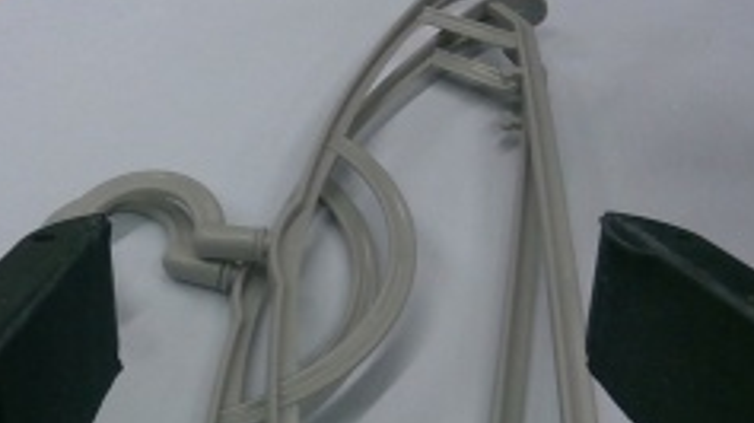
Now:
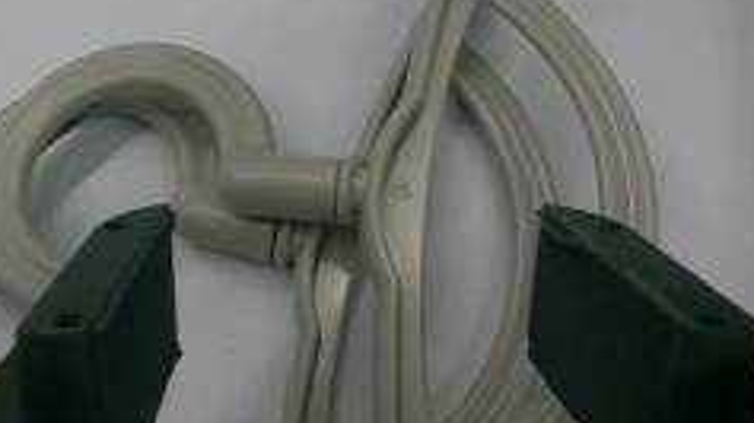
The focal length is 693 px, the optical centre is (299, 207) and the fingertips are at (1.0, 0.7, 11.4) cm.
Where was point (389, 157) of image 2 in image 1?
[284, 227]
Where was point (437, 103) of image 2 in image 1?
[312, 204]
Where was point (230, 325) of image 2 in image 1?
[194, 323]
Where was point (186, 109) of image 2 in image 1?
[175, 208]
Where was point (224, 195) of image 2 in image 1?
[195, 249]
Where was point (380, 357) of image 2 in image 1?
[273, 330]
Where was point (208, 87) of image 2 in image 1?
[189, 193]
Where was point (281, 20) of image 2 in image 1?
[233, 165]
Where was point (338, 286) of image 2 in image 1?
[256, 300]
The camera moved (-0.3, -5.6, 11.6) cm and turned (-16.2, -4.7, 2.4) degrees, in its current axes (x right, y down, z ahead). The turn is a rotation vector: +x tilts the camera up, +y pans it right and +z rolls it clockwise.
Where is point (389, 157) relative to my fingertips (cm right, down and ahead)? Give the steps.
Match in image 1: (284, 227)
Lens distortion: small
Corrected for the turn = (284, 227) rotated by (16.2, 4.7, -2.4) degrees = (338, 26)
Disparity in y = 26 - 157 = -131 px
Pixels from centre = 26 - 207 = -181 px
Depth = (focal length * move down - pixels from centre * move ahead) / disparity = (693 * (-5.6) - (-181) * 11.6) / (-131) = (-3880.8 - (-2099.6)) / (-131) = -1781.2 / (-131) = 13.6 cm
Right of the camera = (x - centre x) * depth / focal length = (389 - 299) * 13.6 / 693 = 1.8 cm
Down from the camera = (y - centre y) * depth / focal length = (157 - 207) * 13.6 / 693 = -1.0 cm
From the fingertips = (right, down, depth) - fingertips = (1.8, -1.0, 13.6) - (1.0, 0.7, 11.4) = (0.8, -1.7, 2.2) cm
Would closing now pinch that exact spot? no
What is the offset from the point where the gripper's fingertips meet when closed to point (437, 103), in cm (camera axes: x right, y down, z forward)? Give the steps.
Match in image 1: (312, 204)
Lens distortion: small
Corrected for the turn = (312, 204) rotated by (16.2, 4.7, -2.4) degrees = (367, 0)
Disparity in y = 0 - 103 = -103 px
Pixels from centre = 0 - 207 = -207 px
Depth = (focal length * move down - pixels from centre * move ahead) / disparity = (693 * (-5.6) - (-207) * 11.6) / (-103) = (-3880.8 - (-2401.2)) / (-103) = -1479.6 / (-103) = 14.4 cm
Right of the camera = (x - centre x) * depth / focal length = (437 - 299) * 14.4 / 693 = 2.9 cm
Down from the camera = (y - centre y) * depth / focal length = (103 - 207) * 14.4 / 693 = -2.2 cm
From the fingertips = (right, down, depth) - fingertips = (2.9, -2.2, 14.4) - (1.0, 0.7, 11.4) = (1.9, -2.9, 3.0) cm
Would closing now pinch that exact spot? no
